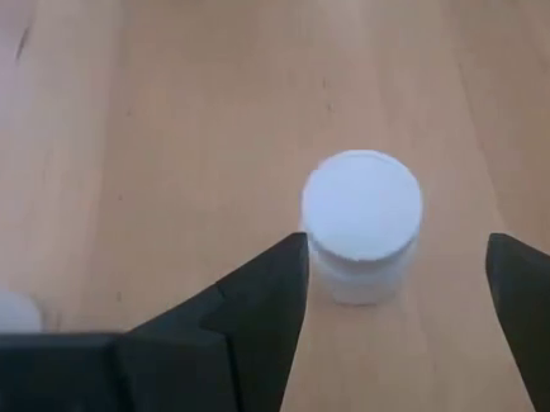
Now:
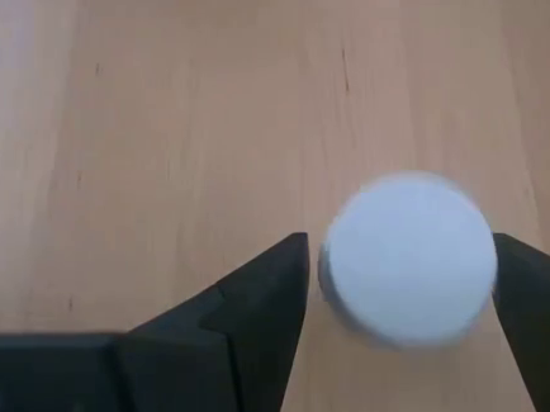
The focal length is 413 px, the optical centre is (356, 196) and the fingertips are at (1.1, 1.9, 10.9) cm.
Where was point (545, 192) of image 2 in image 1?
[502, 183]
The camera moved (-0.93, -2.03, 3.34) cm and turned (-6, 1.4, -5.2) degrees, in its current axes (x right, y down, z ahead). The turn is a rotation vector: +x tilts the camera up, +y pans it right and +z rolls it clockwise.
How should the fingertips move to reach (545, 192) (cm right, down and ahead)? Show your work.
Match in image 1: (502, 183)
Lens distortion: small
Corrected for the turn = (502, 183) rotated by (6, -1.4, 5.2) degrees = (494, 153)
Disparity in x = 494 - 545 = -51 px
Pixels from centre = 494 - 356 = 138 px
Depth = (focal length * move right - pixels from centre * move ahead) / disparity = (413 * (-0.93) - 138 * 3.34) / (-51) = (-384.09 - 460.92) / (-51) = -845.01 / (-51) = 16.6 cm
Right of the camera = (x - centre x) * depth / focal length = (545 - 356) * 16.6 / 413 = 7.6 cm
Down from the camera = (y - centre y) * depth / focal length = (192 - 196) * 16.6 / 413 = -0.2 cm
From the fingertips = (right, down, depth) - fingertips = (7.6, -0.2, 16.6) - (1.1, 1.9, 10.9) = (6.5, -2.1, 5.7) cm
Between the fingers? no
